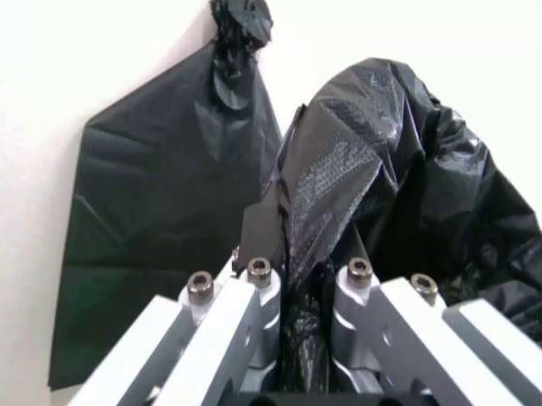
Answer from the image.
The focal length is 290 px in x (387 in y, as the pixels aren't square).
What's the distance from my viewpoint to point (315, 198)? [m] Approximately 0.105 metres.
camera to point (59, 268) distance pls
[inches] Approximately 13.7 inches.
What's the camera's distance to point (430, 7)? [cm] Approximately 56.0 centimetres.
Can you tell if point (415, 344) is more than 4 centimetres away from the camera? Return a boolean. True
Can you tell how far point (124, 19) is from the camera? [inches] Approximately 12.9 inches.
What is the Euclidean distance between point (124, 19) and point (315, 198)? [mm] Approximately 329 millimetres.
